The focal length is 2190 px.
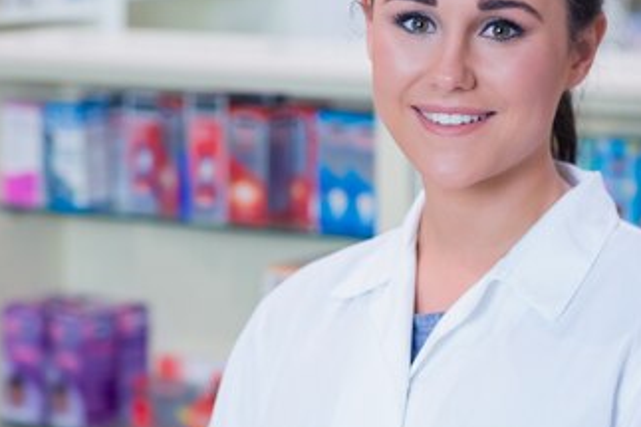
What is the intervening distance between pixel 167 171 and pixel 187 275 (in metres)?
0.26

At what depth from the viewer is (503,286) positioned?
2.00 m

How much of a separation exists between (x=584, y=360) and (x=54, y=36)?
2.46 meters

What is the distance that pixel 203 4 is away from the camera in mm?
6162

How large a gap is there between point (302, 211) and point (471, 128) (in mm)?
1867

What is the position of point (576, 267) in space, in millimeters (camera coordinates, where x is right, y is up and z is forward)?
(230, -48, 1984)

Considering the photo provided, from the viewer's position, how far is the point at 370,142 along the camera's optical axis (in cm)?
366

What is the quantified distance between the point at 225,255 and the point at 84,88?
415 mm

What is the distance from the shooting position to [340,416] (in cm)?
206

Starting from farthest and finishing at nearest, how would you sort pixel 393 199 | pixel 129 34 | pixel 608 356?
1. pixel 129 34
2. pixel 393 199
3. pixel 608 356

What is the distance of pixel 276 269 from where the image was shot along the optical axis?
3754 mm

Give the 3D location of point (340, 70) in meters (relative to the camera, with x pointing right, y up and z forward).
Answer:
(0.03, 0.23, 3.60)

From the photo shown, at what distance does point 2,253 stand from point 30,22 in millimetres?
716

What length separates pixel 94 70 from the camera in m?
3.93

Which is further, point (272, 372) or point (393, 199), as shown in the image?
point (393, 199)

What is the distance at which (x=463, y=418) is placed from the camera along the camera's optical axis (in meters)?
1.97

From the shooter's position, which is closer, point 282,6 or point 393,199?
point 393,199

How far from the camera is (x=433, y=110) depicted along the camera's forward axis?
6.51ft

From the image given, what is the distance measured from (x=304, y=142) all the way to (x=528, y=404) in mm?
1877

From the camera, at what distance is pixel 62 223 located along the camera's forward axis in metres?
4.26

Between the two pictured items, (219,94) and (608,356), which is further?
(219,94)

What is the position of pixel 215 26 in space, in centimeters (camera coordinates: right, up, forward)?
(-30, 53, 618)

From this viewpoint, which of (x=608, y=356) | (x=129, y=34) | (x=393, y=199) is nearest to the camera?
(x=608, y=356)
